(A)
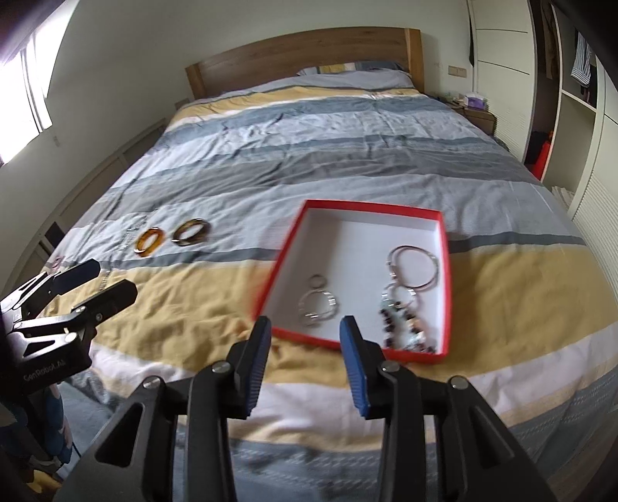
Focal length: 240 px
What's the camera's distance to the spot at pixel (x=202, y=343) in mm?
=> 263 millimetres
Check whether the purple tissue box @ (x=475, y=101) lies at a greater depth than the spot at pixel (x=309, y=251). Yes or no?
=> Yes
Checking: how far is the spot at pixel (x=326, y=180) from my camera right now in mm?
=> 454 millimetres
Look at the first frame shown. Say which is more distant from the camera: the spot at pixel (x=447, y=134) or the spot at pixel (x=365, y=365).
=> The spot at pixel (x=447, y=134)
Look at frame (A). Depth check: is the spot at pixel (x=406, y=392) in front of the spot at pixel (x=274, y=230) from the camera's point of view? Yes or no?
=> Yes
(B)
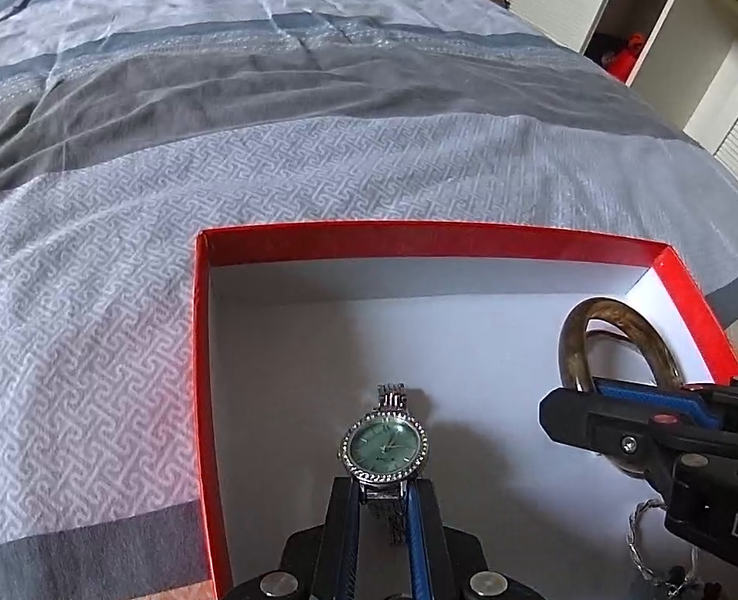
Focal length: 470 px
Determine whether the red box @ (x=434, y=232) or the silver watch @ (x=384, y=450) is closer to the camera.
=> The silver watch
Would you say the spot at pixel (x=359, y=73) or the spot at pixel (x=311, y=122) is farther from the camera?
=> The spot at pixel (x=359, y=73)
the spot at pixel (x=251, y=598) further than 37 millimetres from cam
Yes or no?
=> Yes
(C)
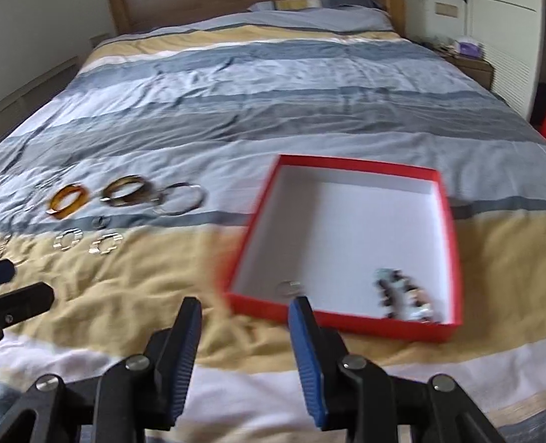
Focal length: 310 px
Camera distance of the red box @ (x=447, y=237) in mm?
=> 276 millimetres
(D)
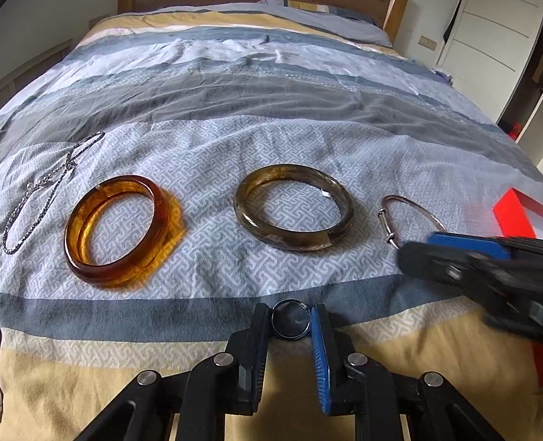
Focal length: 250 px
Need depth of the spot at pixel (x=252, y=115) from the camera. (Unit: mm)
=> 239 millimetres
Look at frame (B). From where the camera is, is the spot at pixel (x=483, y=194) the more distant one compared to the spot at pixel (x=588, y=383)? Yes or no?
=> Yes
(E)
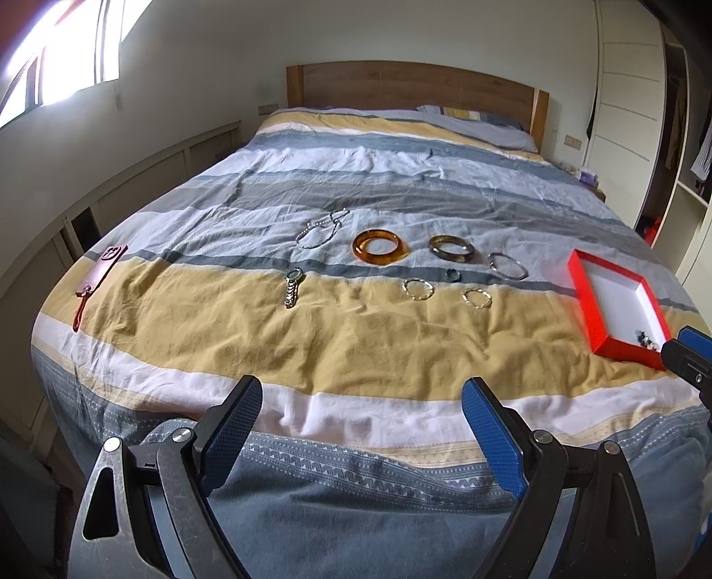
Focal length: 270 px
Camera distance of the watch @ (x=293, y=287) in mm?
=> 349 millimetres
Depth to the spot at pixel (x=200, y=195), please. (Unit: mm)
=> 601 millimetres
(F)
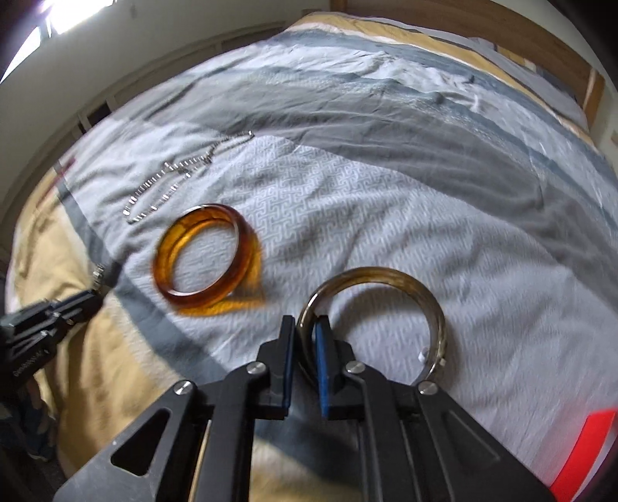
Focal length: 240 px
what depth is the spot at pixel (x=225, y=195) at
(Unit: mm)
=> 173 millimetres
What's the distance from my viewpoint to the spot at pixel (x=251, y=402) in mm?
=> 64 millimetres
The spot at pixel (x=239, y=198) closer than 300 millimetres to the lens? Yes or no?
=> Yes
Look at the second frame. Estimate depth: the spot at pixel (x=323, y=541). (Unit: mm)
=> 83 millimetres
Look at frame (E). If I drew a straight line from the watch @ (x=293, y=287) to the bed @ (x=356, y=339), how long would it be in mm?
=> 127 millimetres
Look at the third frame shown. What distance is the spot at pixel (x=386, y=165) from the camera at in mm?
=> 355 millimetres
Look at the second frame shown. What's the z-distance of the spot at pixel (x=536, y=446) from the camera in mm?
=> 154 millimetres
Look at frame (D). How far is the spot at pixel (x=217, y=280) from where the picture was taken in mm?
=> 122 millimetres
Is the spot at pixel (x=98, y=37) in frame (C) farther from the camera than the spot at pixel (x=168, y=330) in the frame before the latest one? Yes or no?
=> Yes
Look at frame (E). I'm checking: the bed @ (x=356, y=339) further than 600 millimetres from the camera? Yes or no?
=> No
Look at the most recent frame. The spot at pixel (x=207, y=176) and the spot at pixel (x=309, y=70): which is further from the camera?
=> The spot at pixel (x=309, y=70)
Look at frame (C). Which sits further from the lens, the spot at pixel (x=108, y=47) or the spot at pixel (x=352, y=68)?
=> The spot at pixel (x=108, y=47)
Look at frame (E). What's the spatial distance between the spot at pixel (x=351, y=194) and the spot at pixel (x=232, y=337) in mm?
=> 412 millimetres
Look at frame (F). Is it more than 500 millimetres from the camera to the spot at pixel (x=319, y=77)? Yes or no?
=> No
